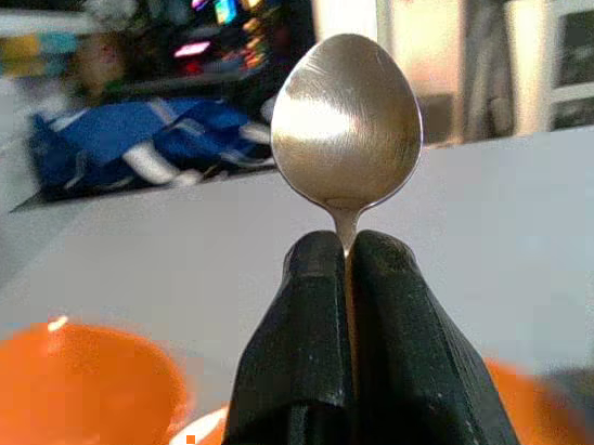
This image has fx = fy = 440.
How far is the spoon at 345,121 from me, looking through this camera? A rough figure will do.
Roughly 5 in.
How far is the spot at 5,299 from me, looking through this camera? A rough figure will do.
Roughly 18 in.
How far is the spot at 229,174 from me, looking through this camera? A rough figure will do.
Roughly 31 in.
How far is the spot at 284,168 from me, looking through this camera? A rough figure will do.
Roughly 5 in.
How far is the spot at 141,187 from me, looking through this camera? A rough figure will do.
Roughly 30 in.
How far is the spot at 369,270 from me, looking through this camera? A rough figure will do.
Roughly 3 in.
